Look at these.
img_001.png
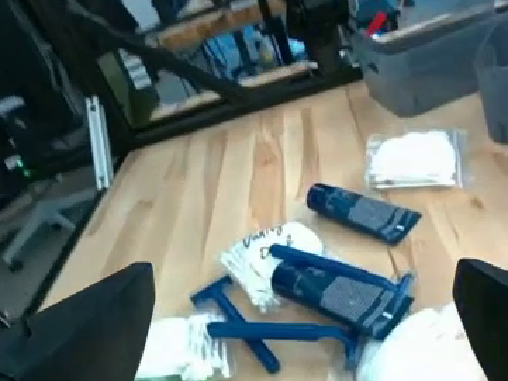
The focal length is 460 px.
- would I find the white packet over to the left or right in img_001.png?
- right
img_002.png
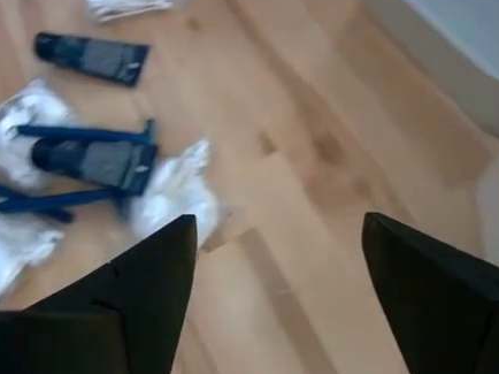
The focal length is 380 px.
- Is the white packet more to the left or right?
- left
